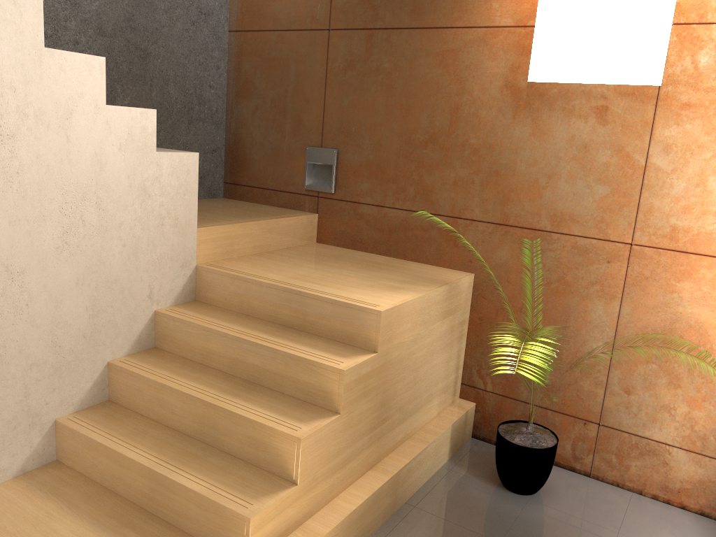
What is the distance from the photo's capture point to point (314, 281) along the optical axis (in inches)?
114

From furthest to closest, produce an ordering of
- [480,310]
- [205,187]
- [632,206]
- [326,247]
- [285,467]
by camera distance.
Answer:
[205,187], [326,247], [480,310], [632,206], [285,467]

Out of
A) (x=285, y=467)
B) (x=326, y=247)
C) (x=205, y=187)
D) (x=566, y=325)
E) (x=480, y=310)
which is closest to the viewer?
(x=285, y=467)

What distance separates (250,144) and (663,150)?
7.99ft

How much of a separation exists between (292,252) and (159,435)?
135 centimetres

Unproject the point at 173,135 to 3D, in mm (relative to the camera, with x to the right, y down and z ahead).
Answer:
(-1125, -806, 3770)

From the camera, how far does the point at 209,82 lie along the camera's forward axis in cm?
394

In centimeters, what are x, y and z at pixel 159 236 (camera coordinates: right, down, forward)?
(-90, -14, 281)

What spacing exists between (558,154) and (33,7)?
2.30 meters

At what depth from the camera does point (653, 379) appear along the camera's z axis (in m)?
2.93

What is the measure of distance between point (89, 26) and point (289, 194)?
1432mm

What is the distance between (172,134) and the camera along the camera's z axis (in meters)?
3.76

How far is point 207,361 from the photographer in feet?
8.93

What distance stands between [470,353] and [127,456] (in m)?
1.86

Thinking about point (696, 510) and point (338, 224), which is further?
point (338, 224)

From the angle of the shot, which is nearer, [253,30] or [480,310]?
[480,310]

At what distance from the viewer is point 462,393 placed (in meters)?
3.48

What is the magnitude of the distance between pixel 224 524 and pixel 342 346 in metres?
0.83

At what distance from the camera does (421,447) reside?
290 cm

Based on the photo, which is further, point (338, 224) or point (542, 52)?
point (338, 224)

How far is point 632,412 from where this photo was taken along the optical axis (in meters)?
3.00

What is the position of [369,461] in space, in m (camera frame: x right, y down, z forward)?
(0.05, 0.82, 2.65)

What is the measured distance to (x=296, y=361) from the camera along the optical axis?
8.03ft
